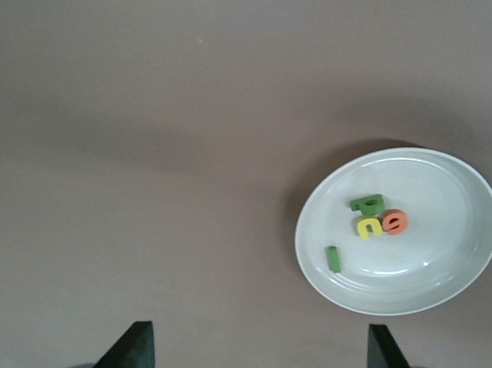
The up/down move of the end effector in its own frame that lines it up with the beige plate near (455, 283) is 55 millimetres down.
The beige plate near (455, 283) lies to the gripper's right.
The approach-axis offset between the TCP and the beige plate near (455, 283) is 215 millimetres.
